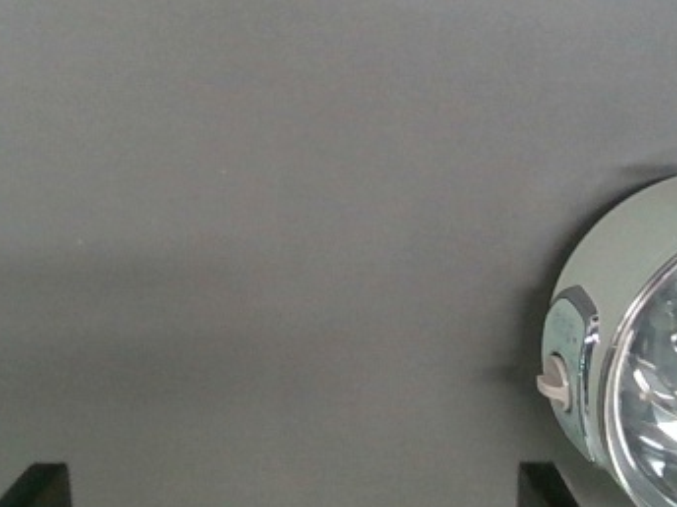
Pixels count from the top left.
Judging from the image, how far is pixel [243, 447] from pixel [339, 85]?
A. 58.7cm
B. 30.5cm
B
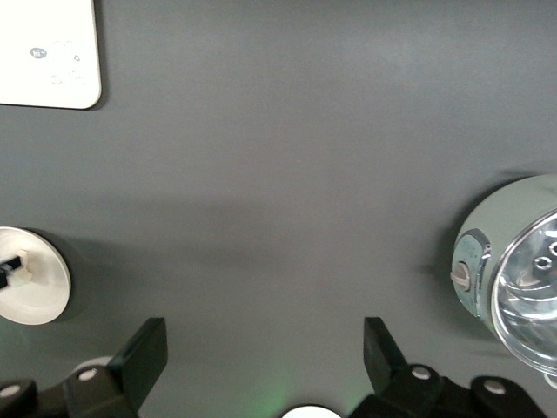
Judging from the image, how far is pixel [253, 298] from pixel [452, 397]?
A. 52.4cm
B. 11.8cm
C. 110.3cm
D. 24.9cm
A
